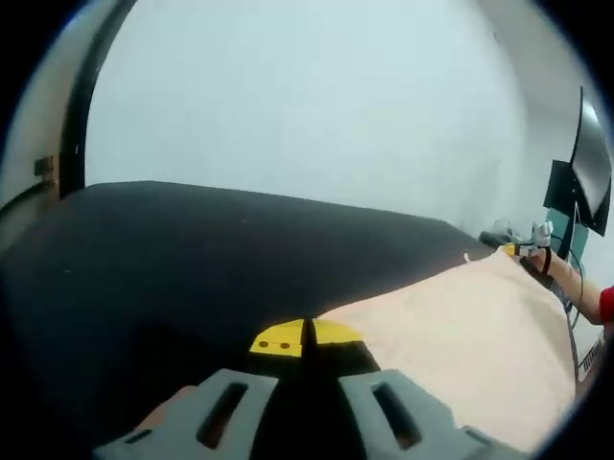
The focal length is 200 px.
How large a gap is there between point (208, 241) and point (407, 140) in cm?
57.3

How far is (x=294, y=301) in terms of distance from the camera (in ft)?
0.460

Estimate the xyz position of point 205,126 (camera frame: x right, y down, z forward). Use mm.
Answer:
(-206, -203, 319)

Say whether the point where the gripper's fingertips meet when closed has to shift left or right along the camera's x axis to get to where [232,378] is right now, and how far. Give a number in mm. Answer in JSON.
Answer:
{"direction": "left", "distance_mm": 25}

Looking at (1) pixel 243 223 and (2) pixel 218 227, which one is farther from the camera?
(1) pixel 243 223

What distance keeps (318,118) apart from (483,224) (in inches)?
52.94

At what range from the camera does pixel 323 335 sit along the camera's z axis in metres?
0.092

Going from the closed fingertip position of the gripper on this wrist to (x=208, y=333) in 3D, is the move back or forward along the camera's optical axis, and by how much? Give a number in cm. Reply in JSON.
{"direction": "back", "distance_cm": 3.0}

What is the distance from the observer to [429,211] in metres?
0.688

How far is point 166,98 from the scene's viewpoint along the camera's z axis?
0.829 ft

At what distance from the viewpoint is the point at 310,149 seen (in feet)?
1.394

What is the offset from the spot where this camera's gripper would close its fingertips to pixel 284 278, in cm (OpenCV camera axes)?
(-2.0, -1.1, 4.0)

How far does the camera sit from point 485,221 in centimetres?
104.2

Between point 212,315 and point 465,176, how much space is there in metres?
1.018

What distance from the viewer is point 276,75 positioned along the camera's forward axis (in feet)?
1.047

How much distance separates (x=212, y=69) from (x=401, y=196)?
61.7 centimetres

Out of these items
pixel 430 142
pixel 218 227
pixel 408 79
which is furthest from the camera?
pixel 430 142

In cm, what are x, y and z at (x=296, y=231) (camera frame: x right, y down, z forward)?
(-1.9, 0.0, 26.3)

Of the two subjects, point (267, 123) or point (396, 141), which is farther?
point (396, 141)

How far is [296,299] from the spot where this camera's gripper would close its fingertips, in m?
0.020

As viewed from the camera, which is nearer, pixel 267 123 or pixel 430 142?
pixel 267 123

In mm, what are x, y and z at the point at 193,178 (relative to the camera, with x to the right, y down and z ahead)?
(-242, -107, 354)

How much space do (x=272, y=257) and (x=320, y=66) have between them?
417 millimetres

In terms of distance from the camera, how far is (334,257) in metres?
0.222

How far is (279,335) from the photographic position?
0.091 m

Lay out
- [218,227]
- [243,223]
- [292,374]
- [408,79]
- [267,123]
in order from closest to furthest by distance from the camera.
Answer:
[292,374] < [218,227] < [243,223] < [267,123] < [408,79]
